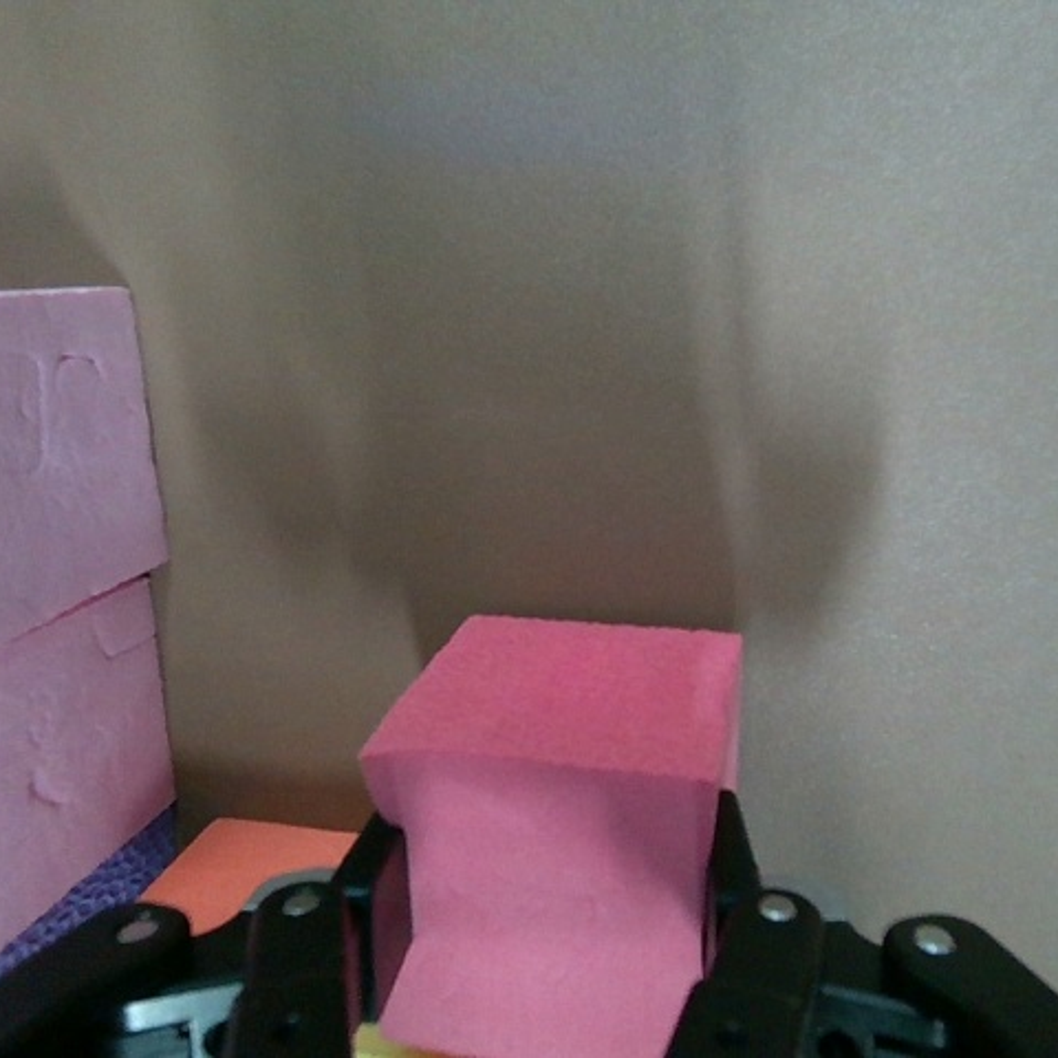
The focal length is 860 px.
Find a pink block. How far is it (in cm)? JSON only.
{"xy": [31, 512], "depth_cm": 16.1}
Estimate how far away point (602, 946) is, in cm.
13.6
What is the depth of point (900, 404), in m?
0.166
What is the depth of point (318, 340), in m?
0.180
